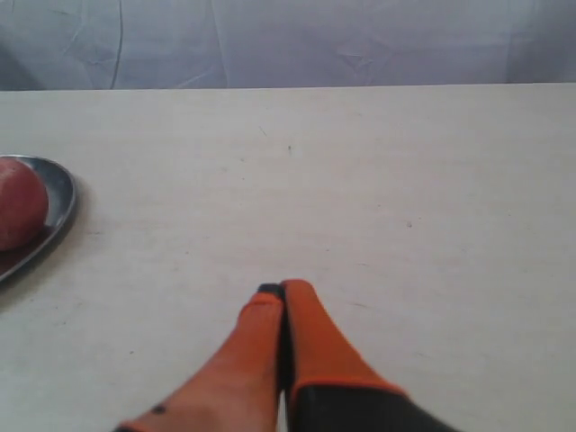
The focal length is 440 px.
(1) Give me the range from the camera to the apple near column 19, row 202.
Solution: about 380 mm
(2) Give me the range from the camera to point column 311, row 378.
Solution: about 73 mm
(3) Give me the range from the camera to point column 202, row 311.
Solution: about 335 mm
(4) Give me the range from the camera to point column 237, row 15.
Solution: about 717 mm
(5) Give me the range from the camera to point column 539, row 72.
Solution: about 678 mm
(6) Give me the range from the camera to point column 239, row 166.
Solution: about 495 mm
